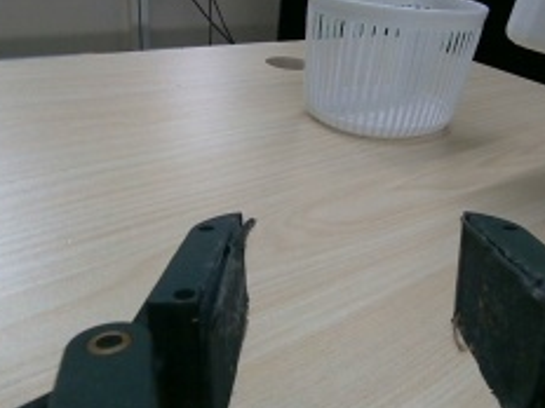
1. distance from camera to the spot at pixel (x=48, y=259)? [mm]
232
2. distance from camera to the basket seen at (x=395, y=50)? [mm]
342
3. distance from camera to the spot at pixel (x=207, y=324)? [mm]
73
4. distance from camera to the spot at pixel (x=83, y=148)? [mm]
329
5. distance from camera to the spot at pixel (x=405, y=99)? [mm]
362
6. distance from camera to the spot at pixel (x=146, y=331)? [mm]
70
